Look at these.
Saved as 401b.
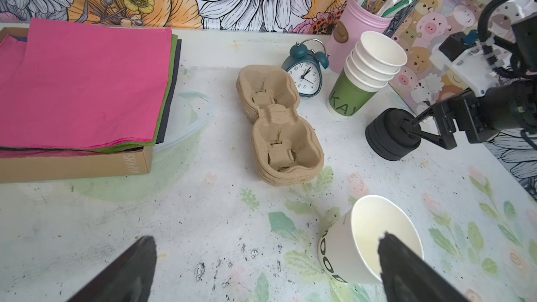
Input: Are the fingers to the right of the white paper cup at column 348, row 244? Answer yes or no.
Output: no
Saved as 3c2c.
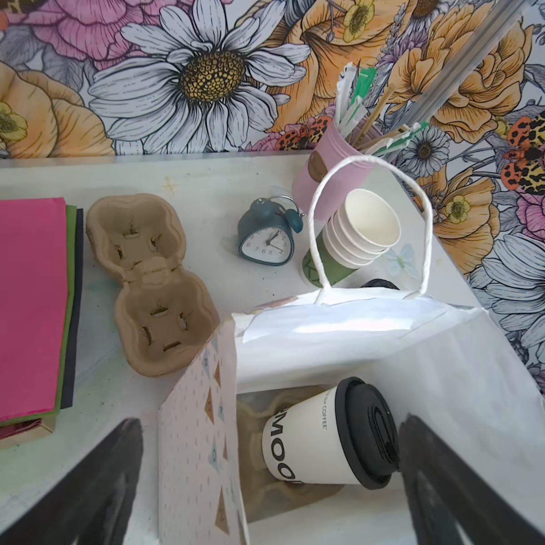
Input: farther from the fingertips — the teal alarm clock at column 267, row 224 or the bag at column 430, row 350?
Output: the teal alarm clock
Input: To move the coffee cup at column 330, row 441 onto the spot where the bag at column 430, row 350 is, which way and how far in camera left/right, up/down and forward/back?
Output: right 8.8 centimeters, up 7.3 centimeters, forward 0.2 centimeters
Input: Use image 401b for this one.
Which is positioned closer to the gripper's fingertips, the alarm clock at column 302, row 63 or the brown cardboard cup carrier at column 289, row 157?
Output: the brown cardboard cup carrier
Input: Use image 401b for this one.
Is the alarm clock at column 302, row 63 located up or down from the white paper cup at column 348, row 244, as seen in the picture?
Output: up
